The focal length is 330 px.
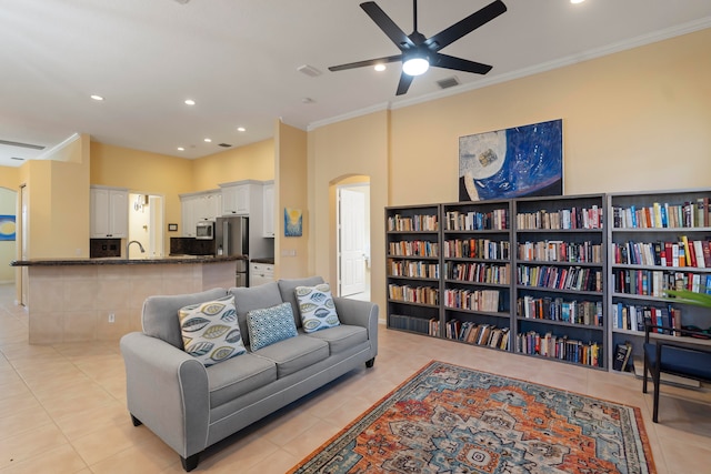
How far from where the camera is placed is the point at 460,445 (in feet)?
7.36

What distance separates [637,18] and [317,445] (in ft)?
15.0

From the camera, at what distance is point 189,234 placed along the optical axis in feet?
26.1

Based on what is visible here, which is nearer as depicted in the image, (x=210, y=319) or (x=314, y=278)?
(x=210, y=319)

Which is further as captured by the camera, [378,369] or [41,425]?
[378,369]

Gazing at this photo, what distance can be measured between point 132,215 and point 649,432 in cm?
1046

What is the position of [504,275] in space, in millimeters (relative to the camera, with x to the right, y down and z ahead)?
(1795, 467, 4023)

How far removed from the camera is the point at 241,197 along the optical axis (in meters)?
6.62

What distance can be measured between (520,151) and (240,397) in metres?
3.97

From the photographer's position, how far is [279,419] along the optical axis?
100 inches

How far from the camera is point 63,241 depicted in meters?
6.07

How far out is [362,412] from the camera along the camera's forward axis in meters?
2.64

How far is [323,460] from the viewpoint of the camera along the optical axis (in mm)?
2086

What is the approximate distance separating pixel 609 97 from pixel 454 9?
205 cm

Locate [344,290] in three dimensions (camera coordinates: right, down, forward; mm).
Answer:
(-218, 1103, 6926)

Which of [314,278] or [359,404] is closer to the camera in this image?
[359,404]

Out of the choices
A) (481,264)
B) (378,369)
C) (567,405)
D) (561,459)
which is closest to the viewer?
(561,459)

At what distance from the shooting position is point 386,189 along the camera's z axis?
5156mm

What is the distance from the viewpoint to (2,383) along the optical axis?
309cm

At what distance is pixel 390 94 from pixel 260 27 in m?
2.14

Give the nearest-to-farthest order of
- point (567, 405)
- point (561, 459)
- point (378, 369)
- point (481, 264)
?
1. point (561, 459)
2. point (567, 405)
3. point (378, 369)
4. point (481, 264)

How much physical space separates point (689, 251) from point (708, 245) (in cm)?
13

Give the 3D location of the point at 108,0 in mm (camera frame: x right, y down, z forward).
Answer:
(-2083, -1994, 2822)
